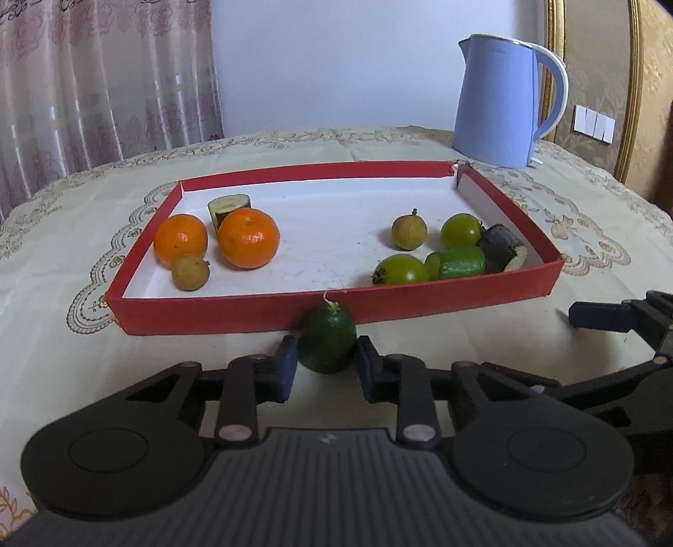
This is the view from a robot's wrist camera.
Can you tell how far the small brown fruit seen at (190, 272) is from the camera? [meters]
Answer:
approximately 0.199m
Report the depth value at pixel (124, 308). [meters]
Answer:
approximately 0.161m
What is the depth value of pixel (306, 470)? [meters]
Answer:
approximately 0.050m
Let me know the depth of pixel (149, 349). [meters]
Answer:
approximately 0.170m
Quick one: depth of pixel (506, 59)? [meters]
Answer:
approximately 0.361m
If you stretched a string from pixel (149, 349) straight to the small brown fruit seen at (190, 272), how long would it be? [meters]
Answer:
approximately 0.060m
